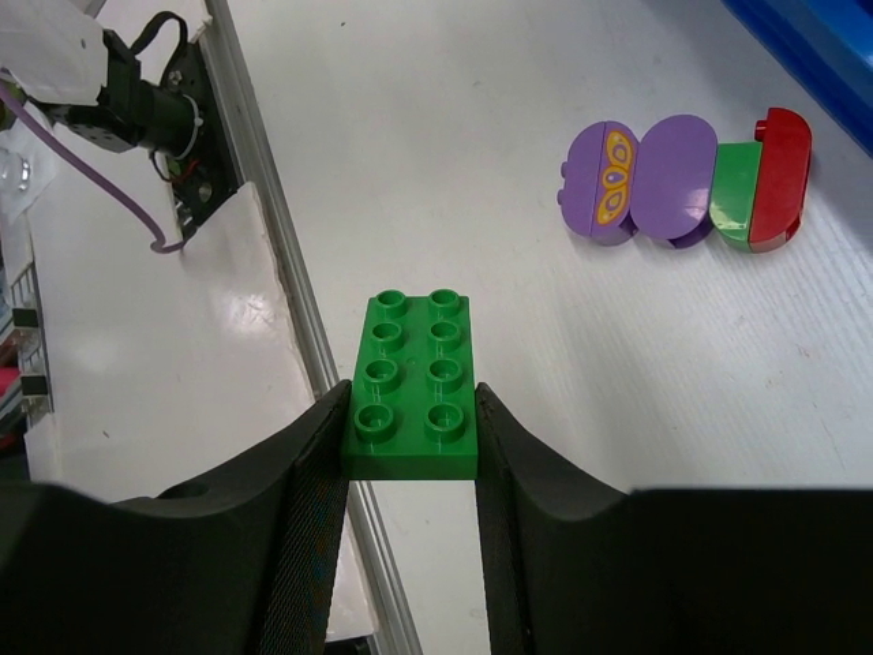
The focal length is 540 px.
1. How much is the width of the purple oval lego at pixel [677, 150], in centimetres? Format: JSON
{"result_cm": 3.7}
2. How much is the width of the green brick at pixel [411, 429], in centimetres? Format: JSON
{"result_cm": 3.1}
3. How long is it, the purple oval lego at pixel [677, 150], in centimetres? Format: JSON
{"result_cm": 6.4}
4. Which is closer to the camera if you compare the purple oval lego at pixel [677, 150] and the green brick at pixel [411, 429]? Format: JSON
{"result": "green brick"}
